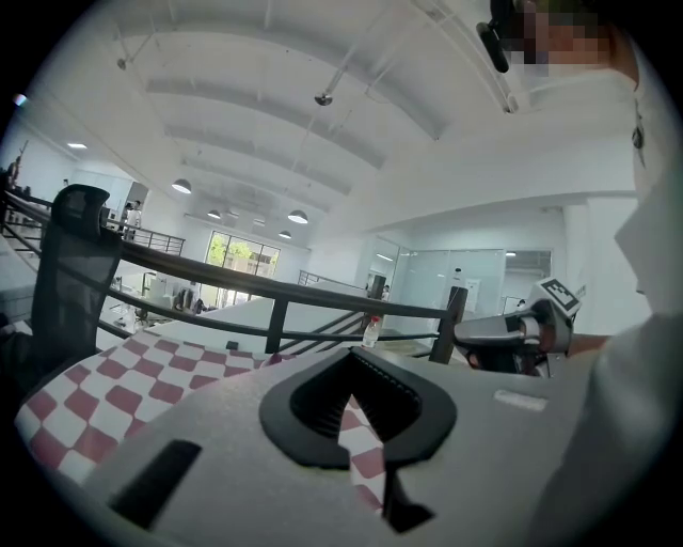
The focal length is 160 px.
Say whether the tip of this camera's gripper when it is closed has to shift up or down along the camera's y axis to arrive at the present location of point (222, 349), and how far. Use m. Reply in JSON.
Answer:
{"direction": "down", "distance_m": 0.245}

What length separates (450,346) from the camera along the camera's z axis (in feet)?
4.955

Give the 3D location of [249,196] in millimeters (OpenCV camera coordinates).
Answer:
(-3656, -2892, 5242)

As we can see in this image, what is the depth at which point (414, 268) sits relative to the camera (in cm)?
458.0

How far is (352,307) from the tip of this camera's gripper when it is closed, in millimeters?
773

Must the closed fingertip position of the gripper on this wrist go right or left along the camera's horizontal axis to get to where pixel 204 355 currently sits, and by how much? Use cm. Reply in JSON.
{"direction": "left", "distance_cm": 50.5}

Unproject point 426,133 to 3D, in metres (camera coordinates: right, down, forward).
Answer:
(1.293, -2.254, 1.963)

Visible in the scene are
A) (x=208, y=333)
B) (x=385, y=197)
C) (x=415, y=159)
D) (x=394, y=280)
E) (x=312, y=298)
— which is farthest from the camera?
(x=394, y=280)

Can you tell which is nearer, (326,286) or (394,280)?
(326,286)

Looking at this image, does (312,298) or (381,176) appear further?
(381,176)

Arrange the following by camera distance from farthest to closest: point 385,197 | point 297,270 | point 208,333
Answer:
point 297,270 > point 385,197 > point 208,333

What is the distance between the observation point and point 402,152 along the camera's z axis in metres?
2.808

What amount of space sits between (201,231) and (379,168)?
670.4cm

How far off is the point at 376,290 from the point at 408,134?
2945 mm

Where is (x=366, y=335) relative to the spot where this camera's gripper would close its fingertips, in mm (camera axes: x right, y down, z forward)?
(89, 248, 623)

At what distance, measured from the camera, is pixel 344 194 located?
4.655 metres

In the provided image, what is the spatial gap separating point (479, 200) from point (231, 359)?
248.3 centimetres

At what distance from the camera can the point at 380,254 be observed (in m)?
4.547

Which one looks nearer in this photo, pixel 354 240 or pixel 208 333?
pixel 208 333

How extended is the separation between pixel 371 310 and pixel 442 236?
3930mm

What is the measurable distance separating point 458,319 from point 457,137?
2652 millimetres

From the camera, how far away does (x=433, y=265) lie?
4062mm

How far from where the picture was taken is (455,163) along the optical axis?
178.1 centimetres

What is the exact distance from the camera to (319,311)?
2.405 meters

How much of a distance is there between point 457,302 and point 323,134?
3.717m

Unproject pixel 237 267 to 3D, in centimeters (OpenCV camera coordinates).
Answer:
(-420.1, -19.0, 557.3)

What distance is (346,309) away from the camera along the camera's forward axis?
864 millimetres
